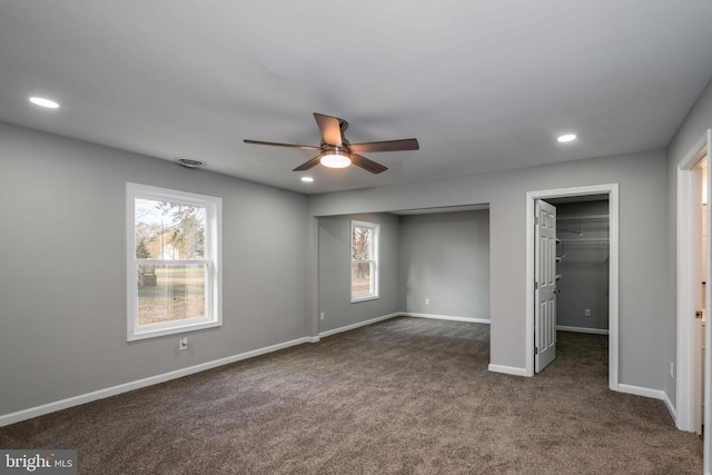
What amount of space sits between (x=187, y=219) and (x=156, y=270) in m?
0.70

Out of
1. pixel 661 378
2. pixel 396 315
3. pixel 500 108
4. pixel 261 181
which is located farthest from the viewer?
pixel 396 315

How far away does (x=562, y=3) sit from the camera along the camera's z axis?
1615 mm

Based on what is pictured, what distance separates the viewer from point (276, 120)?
2951 millimetres

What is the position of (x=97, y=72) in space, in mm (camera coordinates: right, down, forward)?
(-1475, -939, 2240)

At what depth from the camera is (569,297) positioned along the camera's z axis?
6.91 m

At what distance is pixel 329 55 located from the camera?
2023mm

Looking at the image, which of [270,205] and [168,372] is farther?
[270,205]

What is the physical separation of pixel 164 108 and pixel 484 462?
10.6 feet

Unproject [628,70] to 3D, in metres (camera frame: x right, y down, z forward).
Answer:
(1.51, -0.92, 2.18)

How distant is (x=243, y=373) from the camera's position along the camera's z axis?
14.8ft

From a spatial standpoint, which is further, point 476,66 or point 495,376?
point 495,376

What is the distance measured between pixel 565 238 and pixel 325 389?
5.22 meters

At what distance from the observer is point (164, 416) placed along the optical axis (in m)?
3.29

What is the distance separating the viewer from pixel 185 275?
4.63 meters

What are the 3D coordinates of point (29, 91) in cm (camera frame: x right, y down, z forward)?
(-209, -93, 251)

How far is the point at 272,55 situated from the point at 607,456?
3.28 meters

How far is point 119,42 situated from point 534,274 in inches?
168

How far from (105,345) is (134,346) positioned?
0.28 m

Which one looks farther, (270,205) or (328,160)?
(270,205)

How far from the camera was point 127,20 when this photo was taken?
175cm

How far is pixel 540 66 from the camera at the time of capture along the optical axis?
7.00 feet

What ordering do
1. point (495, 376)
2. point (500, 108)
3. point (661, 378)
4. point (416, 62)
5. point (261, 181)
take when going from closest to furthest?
point (416, 62)
point (500, 108)
point (661, 378)
point (495, 376)
point (261, 181)
